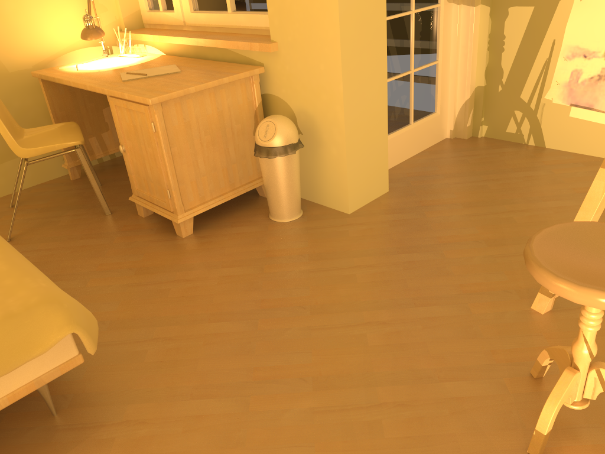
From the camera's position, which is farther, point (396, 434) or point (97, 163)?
point (97, 163)

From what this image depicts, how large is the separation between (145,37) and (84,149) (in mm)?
816

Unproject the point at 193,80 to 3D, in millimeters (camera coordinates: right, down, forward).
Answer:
(-531, -716, 2554)

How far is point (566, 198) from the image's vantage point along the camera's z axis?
267 cm

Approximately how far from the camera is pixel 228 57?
9.57 ft

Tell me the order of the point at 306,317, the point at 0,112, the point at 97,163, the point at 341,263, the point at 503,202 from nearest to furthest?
the point at 306,317
the point at 341,263
the point at 503,202
the point at 0,112
the point at 97,163

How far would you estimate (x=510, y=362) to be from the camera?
1706 millimetres

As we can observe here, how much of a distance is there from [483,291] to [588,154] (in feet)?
5.29

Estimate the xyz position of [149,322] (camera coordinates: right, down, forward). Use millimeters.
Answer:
(-602, 376, 2064)

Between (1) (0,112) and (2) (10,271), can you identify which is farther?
(1) (0,112)

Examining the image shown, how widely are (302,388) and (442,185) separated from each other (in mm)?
1648

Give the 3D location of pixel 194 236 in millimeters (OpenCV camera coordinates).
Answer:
(-548, 50, 2661)

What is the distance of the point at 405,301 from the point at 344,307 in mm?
237

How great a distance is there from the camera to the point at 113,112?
8.63ft

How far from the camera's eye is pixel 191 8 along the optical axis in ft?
10.5

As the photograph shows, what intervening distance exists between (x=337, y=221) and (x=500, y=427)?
138 centimetres

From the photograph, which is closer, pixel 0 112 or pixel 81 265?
pixel 81 265

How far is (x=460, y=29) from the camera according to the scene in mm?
3264

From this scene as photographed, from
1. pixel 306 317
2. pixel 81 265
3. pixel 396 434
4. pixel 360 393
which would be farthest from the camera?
pixel 81 265

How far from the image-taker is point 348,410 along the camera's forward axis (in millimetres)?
1589

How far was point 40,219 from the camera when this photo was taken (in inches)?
119

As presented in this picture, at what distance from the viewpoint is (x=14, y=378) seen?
1487mm

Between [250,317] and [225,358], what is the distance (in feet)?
0.76
